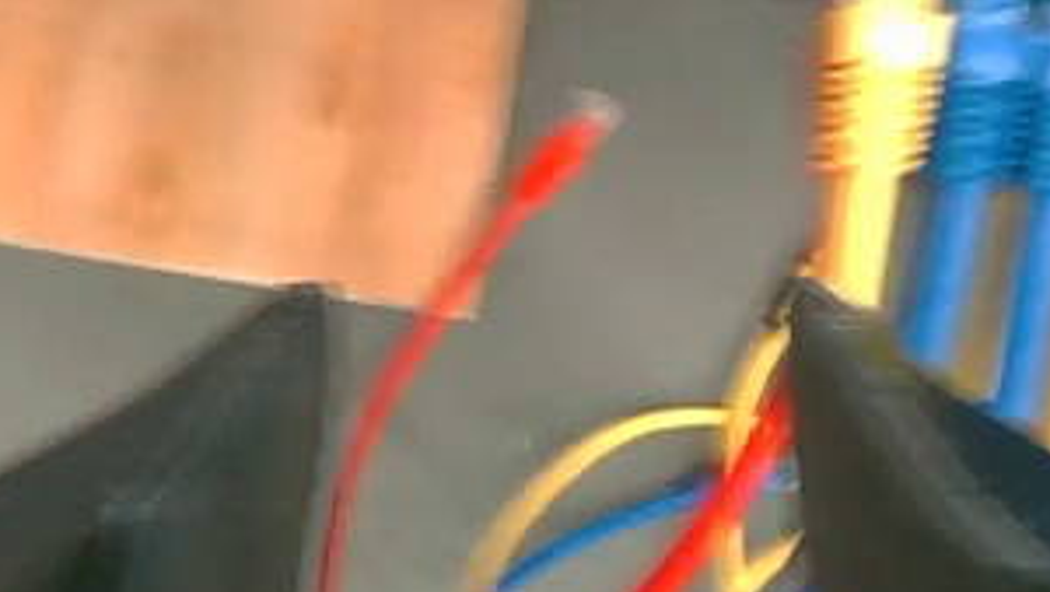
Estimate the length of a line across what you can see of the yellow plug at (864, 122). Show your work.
Actual size ≈ 1.5 cm
Edge pixels: (820, 116), (928, 131)
Size in the image = √((928 - 820)² + (131 - 116)²) = 109 px
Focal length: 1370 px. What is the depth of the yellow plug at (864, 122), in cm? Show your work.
Depth = focal length · actual size / size in the image = 1370 · 1.5 / 109 = 18.9 cm
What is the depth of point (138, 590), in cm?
8.5
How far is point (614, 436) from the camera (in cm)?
45.3
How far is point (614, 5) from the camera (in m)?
0.493
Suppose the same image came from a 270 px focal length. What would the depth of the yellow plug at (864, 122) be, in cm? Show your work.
Depth = focal length · actual size / size in the image = 270 · 1.5 / 109 = 3.7 cm
